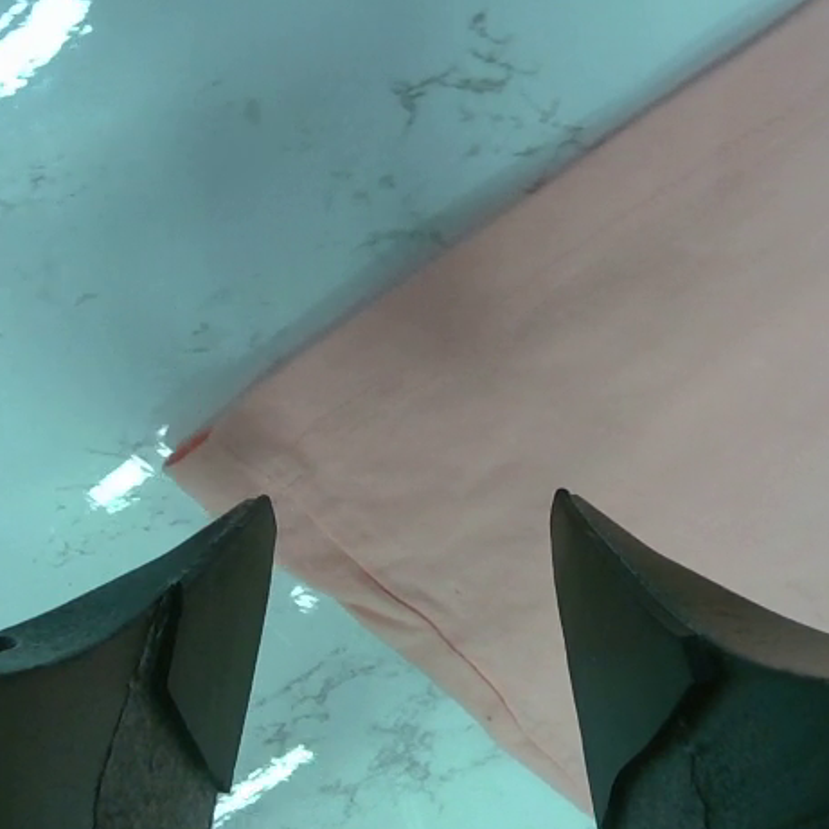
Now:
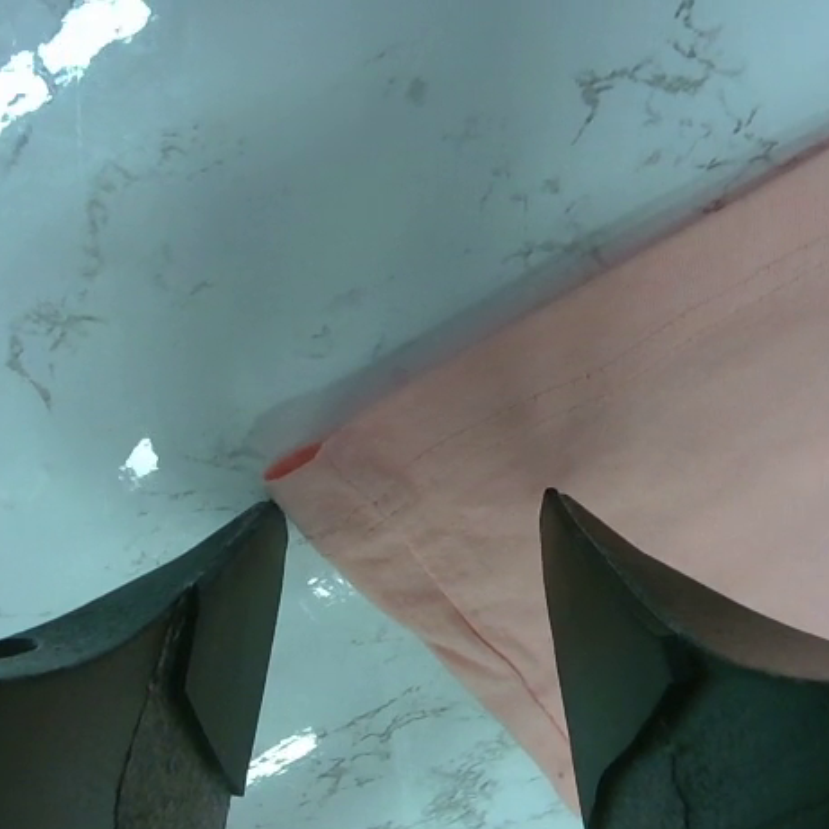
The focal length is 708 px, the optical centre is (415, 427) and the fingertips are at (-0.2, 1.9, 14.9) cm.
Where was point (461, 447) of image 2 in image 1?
[344, 419]
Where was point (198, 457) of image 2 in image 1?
[105, 451]
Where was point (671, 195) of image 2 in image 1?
[495, 180]
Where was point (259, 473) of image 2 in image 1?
[162, 460]
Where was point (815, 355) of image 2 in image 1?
[652, 309]
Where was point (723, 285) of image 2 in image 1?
[557, 254]
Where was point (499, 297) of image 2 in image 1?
[355, 282]
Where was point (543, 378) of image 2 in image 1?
[409, 349]
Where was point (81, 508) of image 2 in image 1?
[3, 507]
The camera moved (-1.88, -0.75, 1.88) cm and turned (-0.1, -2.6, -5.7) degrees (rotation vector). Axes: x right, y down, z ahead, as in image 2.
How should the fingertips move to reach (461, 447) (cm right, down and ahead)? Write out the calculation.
Match in image 1: (344, 419)
Lens distortion: small
With the camera's turn undone = (344, 419) rotated by (0.1, 2.6, 5.7) degrees = (377, 412)
Parallax in x = 377 − 461 = -84 px
Pixels from centre = 377 − 415 = -38 px
Depth = (focal length × move right − pixels from centre × move ahead) / parallax = (708 × (-1.88) − (-38) × 1.88) / (-84) = (-1331.04 − (-71.44)) / (-84) = -1259.6 / (-84) = 15.0 cm
Right of the camera = (x − centre x) × depth / focal length = (461 − 415) × 15.0 / 708 = 1.0 cm
Down from the camera = (y − centre y) × depth / focal length = (447 − 427) × 15.0 / 708 = 0.4 cm
From the fingertips = (right, down, depth) − fingertips = (1.0, 0.4, 15.0) − (-0.2, 1.9, 14.9) = (1.2, -1.5, 0.1) cm
Between the fingers? maybe
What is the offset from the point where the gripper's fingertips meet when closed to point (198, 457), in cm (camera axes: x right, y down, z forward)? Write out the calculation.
Match in image 1: (105, 451)
Lens distortion: small
With the camera's turn undone = (105, 451) rotated by (0.1, 2.6, 5.7) degrees = (142, 421)
Parallax in x = 142 − 198 = -56 px
Pixels from centre = 142 − 415 = -273 px
Depth = (focal length × move right − pixels from centre × move ahead) / parallax = (708 × (-1.88) − (-273) × 1.88) / (-56) = (-1331.04 − (-513.24)) / (-56) = -817.8 / (-56) = 14.6 cm
Right of the camera = (x − centre x) × depth / focal length = (198 − 415) × 14.6 / 708 = -4.5 cm
Down from the camera = (y − centre y) × depth / focal length = (457 − 427) × 14.6 / 708 = 0.6 cm
From the fingertips = (right, down, depth) − fingertips = (-4.5, 0.6, 14.6) − (-0.2, 1.9, 14.9) = (-4.3, -1.3, -0.3) cm
Between the fingers? maybe
